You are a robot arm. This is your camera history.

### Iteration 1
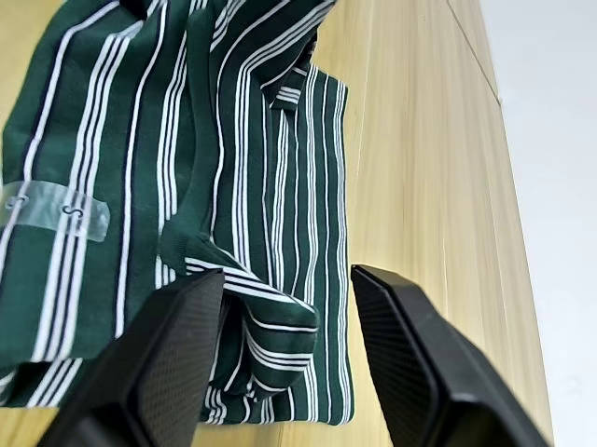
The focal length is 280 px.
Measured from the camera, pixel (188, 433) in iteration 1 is 7.1cm away.

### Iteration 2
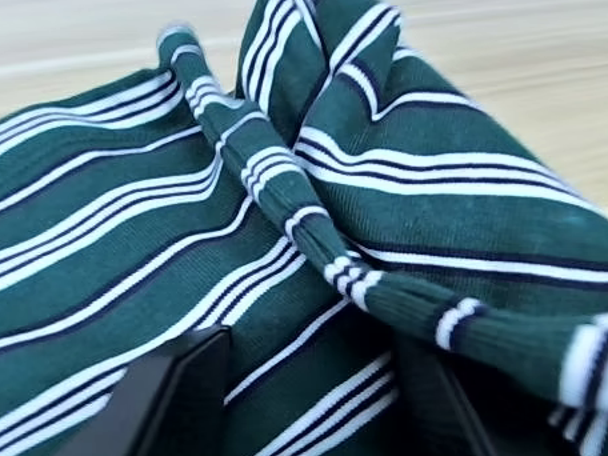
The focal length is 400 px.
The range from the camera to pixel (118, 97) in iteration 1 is 14.0cm.
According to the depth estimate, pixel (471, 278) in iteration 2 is 8.4cm from the camera.
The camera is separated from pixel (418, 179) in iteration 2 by 9.9cm.
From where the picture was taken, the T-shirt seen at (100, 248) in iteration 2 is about 11.8cm away.
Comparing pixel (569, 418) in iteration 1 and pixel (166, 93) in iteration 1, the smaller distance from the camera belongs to pixel (166, 93) in iteration 1.
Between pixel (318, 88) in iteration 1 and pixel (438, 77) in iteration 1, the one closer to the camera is pixel (318, 88) in iteration 1.
